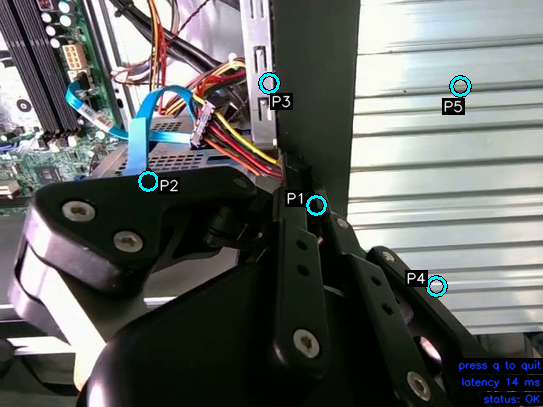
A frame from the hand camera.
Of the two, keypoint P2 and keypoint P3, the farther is keypoint P3.
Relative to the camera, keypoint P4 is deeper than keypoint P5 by 5.6 in.
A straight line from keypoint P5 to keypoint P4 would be 10.7 in long.
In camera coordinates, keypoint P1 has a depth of 5.5 in.
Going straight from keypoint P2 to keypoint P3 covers 3.3 in.
